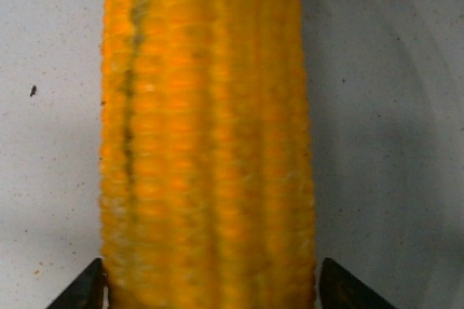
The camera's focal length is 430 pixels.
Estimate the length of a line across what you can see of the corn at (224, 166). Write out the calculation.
True size: about 4.2 cm
Opposite edges: (100, 167), (309, 166)
Size in the image = sqrt((309 - 100)^2 + (167 - 166)^2) = 209 px
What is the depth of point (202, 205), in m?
0.077
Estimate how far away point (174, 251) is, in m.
0.078
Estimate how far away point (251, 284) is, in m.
0.080
